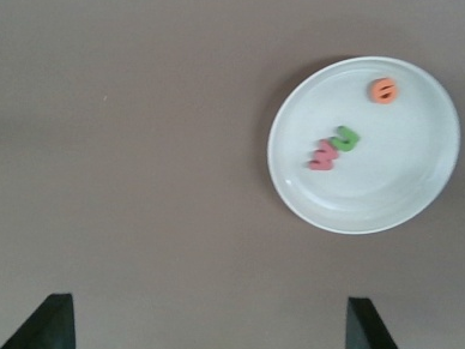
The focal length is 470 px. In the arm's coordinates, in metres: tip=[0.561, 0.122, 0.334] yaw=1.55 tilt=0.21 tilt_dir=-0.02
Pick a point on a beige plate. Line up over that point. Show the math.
Beige plate: at (410, 173)
Spot straight below the gripper: (231, 92)
Error right in the picture ≈ 0.197 m
Error up in the picture ≈ -0.093 m
Picture right, in the arm's axes = (cos(yaw), sin(yaw)) = (cos(1.55), sin(1.55)) = (0.021, 1.000)
Picture up, in the arm's axes = (-sin(yaw), cos(yaw)) = (-1.000, 0.021)
Move = error right × picture right + error up × picture up = 0.197 × (0.021, 1.000) + (-0.093) × (-1.000, 0.021) = (0.097, 0.195) m
Target = tip + move = (0.561, 0.122) + (0.097, 0.195) = (0.658, 0.317) m
Distance to move = √(0.097² + 0.195²) = 0.218 m
Lined up already (within 0.02 m)? 0.218 ≥ 0.02, so no
